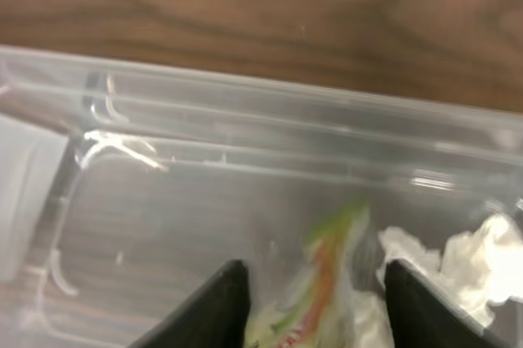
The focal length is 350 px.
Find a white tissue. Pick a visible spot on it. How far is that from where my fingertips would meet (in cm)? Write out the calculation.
Where the fingertips would meet: pixel (310, 277), depth: about 9.5 cm
White tissue: pixel (496, 266), depth: about 17.2 cm
Forward = object depth - fingertip depth = 17.2 - 9.5 = 7.7 cm
Right of the fingertips: about 9.0 cm
Down from the fingertips: about 2.2 cm
Straight-line distance = sqrt(forward^2 + right^2 + down^2) = sqrt(7.7^2 + 9.0^2 + 2.2^2) = 12.0 cm
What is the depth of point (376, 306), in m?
0.176
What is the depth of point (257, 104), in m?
0.240
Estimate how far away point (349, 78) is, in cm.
25.5
